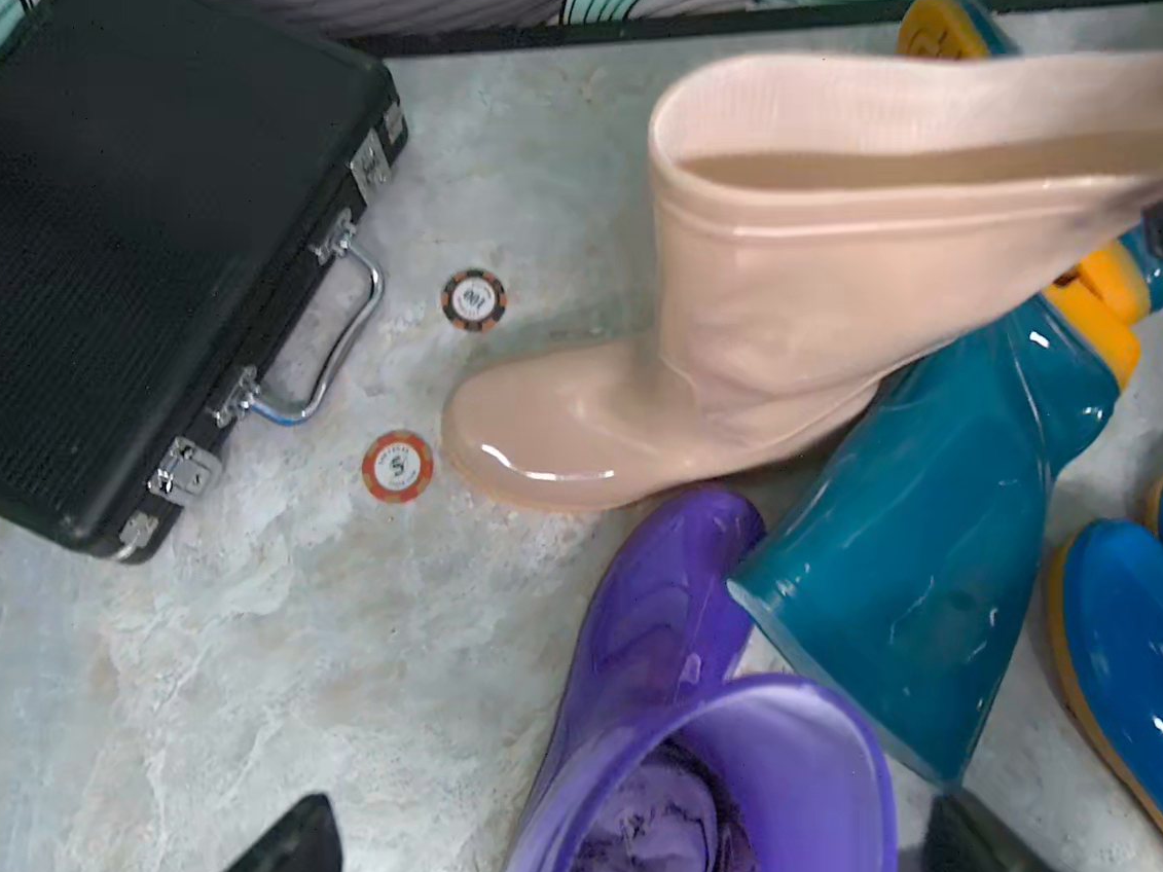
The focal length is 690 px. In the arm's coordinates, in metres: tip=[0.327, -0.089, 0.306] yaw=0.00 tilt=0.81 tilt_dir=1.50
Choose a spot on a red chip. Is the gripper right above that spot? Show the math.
Red chip: pixel (395, 463)
Going straight down, the gripper lands at: (593, 712)
Offset right in the picture ≈ -0.120 m
Offset up in the picture ≈ 0.128 m
Picture right, in the arm's axes = (cos(yaw), sin(yaw)) = (cos(0.00), sin(0.00)) = (1.000, 0.000)
Picture up, in the arm's axes = (-sin(yaw), cos(yaw)) = (0.000, 1.000)
Move = offset right · picture right + offset up · picture up = -0.120 · (1.000, 0.000) + 0.128 · (0.000, 1.000) = (-0.120, 0.128) m
New position = tip + move = (0.327, -0.089) + (-0.120, 0.128) = (0.207, 0.039) m
Distance to move = √((-0.120)² + 0.128²) = 0.175 m
Lined up (within 0.02 m)? 0.175 ≥ 0.02, so no
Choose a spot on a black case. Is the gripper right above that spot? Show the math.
Black case: pixel (66, 239)
Going straight down, the gripper lands at: (593, 712)
Offset right in the picture ≈ -0.287 m
Offset up in the picture ≈ 0.223 m
Picture right, in the arm's axes = (cos(yaw), sin(yaw)) = (cos(0.00), sin(0.00)) = (1.000, 0.000)
Picture up, in the arm's axes = (-sin(yaw), cos(yaw)) = (0.000, 1.000)
Move = offset right · picture right + offset up · picture up = -0.287 · (1.000, 0.000) + 0.223 · (0.000, 1.000) = (-0.287, 0.223) m
New position = tip + move = (0.327, -0.089) + (-0.287, 0.223) = (0.040, 0.134) m
Distance to move = √((-0.287)² + 0.223²) = 0.363 m
Lined up (within 0.02 m)? 0.363 ≥ 0.02, so no
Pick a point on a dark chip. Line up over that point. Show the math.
Dark chip: pixel (474, 299)
Going straight down, the gripper lands at: (593, 712)
Offset right in the picture ≈ -0.081 m
Offset up in the picture ≈ 0.230 m
Picture right, in the arm's axes = (cos(yaw), sin(yaw)) = (cos(0.00), sin(0.00)) = (1.000, 0.000)
Picture up, in the arm's axes = (-sin(yaw), cos(yaw)) = (0.000, 1.000)
Move = offset right · picture right + offset up · picture up = -0.081 · (1.000, 0.000) + 0.230 · (0.000, 1.000) = (-0.081, 0.230) m
New position = tip + move = (0.327, -0.089) + (-0.081, 0.230) = (0.246, 0.141) m
Distance to move = √((-0.081)² + 0.230²) = 0.244 m
Lined up to begin with (within 0.02 m)? 0.244 ≥ 0.02, so no
